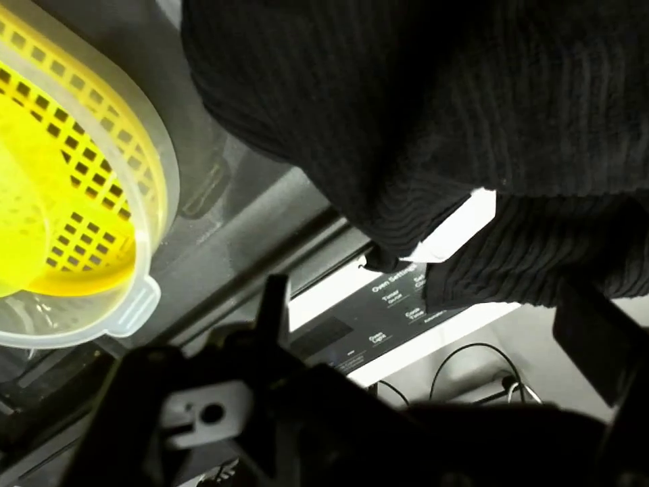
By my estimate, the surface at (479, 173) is 205mm from the camera.
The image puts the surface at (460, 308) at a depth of 387mm.
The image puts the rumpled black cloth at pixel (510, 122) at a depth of 181mm.
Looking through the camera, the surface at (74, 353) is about 425mm away.
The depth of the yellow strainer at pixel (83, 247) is 310mm.
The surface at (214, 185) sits 308mm from the camera.
